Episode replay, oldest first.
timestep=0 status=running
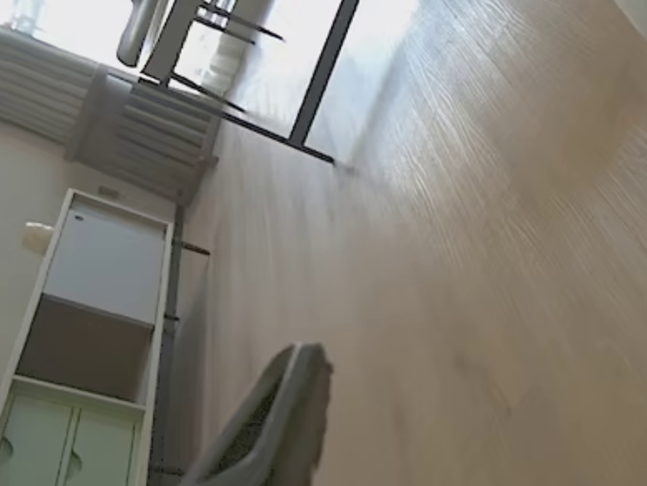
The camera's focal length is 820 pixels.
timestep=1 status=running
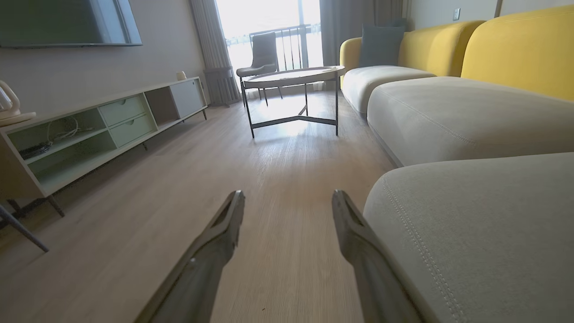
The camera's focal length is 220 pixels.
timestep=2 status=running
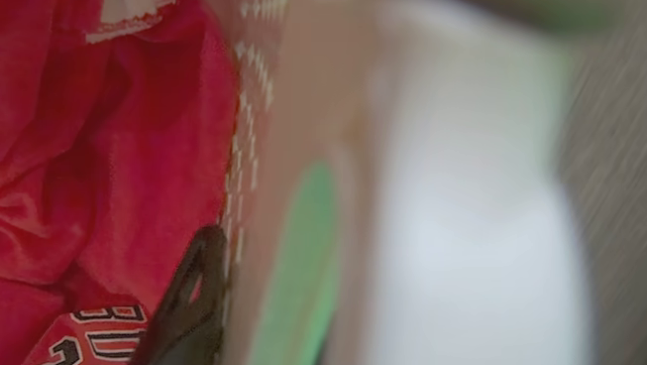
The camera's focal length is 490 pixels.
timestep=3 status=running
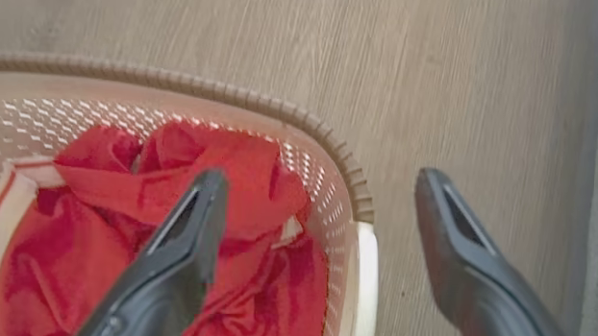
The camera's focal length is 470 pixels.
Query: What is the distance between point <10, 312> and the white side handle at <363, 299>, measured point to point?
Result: The 3D distance between point <10, 312> and the white side handle at <363, 299> comes to 0.23 m.
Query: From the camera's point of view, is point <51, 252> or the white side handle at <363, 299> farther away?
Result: When the white side handle at <363, 299> and point <51, 252> are compared by camera distance, the farther is point <51, 252>.
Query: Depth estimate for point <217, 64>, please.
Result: From the viewpoint of this photo, point <217, 64> is 0.42 m away.
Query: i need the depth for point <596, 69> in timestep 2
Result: The camera sees point <596, 69> in timestep 2 at a depth of 0.18 m.
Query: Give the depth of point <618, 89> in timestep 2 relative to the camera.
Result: The z-distance from the camera to point <618, 89> in timestep 2 is 0.18 m.
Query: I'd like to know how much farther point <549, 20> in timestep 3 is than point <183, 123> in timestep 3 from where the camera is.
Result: From the viewpoint, point <549, 20> in timestep 3 is farther than point <183, 123> in timestep 3 by approximately 0.12 m.
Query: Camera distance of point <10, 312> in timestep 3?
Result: Point <10, 312> in timestep 3 sits 0.31 m from the camera.
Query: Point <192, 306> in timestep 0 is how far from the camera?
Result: Point <192, 306> in timestep 0 sits 2.93 m from the camera.
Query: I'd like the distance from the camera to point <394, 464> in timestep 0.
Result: Point <394, 464> in timestep 0 sits 1.18 m from the camera.
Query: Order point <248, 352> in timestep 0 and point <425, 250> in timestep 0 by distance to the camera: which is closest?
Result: Measured from the camera, the closer of point <248, 352> in timestep 0 and point <425, 250> in timestep 0 is point <425, 250> in timestep 0.
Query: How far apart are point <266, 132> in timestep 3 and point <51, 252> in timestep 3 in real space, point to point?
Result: A straight line from point <266, 132> in timestep 3 to point <51, 252> in timestep 3 would be 0.17 m long.
